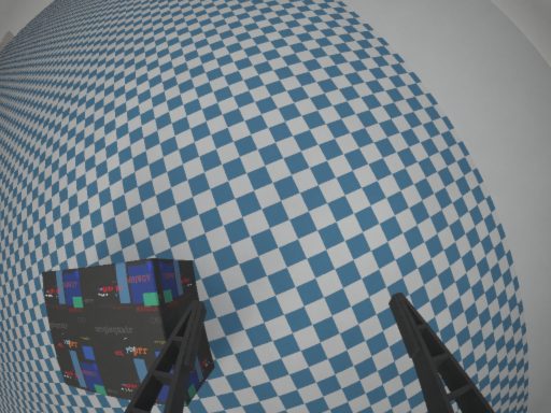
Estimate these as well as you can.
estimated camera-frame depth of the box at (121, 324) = 10 cm
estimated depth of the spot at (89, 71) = 22 cm
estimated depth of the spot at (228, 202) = 17 cm
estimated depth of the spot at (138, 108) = 20 cm
